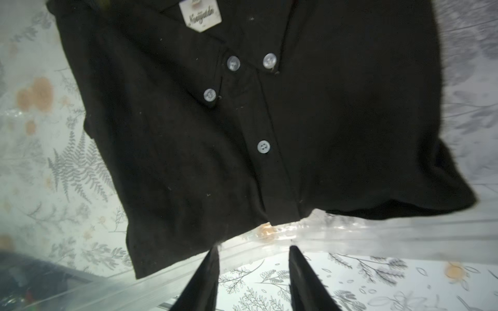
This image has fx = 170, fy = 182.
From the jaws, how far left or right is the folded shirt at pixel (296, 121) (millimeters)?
36 mm right
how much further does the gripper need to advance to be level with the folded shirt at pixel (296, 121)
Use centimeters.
8 cm
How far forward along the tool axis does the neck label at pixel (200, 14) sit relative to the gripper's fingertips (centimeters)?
12 cm
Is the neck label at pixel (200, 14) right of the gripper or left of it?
left
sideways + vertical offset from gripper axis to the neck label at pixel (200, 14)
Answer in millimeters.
45 mm left / 122 mm up
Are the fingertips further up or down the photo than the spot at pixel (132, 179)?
down
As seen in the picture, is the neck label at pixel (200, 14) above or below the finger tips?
above
